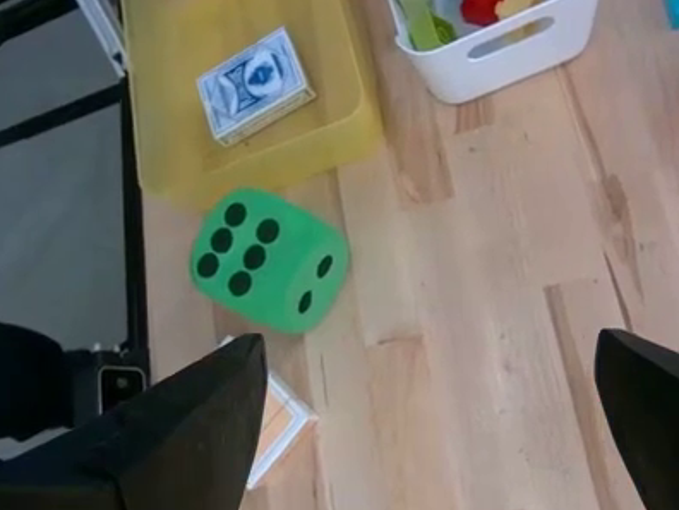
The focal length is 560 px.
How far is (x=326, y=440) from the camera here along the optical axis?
1.299 ft

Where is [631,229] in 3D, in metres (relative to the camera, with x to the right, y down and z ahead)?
(0.192, -0.017, 0.350)

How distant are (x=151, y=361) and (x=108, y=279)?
1241 mm

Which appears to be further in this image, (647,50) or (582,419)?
(647,50)

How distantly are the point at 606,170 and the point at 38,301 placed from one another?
170.9 centimetres

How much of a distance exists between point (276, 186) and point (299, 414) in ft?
0.583

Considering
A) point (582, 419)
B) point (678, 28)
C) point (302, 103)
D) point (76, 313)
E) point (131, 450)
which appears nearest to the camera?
point (131, 450)

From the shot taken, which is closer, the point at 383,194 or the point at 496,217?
the point at 496,217

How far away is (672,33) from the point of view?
371 mm

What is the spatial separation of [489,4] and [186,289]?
1.065 ft

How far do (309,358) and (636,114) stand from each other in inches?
11.36

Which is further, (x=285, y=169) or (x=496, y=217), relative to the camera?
(x=285, y=169)

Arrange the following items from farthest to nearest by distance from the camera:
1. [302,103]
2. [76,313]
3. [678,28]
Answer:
[76,313] → [302,103] → [678,28]

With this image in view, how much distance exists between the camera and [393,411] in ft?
1.255

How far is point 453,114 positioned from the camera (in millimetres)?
422

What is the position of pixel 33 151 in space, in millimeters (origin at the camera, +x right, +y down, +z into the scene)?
(-977, -329, 1888)

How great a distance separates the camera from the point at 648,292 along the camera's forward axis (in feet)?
1.104

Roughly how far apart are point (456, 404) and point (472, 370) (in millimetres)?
25

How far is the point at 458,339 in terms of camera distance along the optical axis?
377 millimetres

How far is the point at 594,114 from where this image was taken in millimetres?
379

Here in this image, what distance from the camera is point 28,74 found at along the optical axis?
2.010m

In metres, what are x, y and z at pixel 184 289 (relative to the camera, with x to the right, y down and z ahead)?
(-0.128, 0.029, 0.478)

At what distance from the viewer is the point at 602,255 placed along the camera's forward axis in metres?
0.353
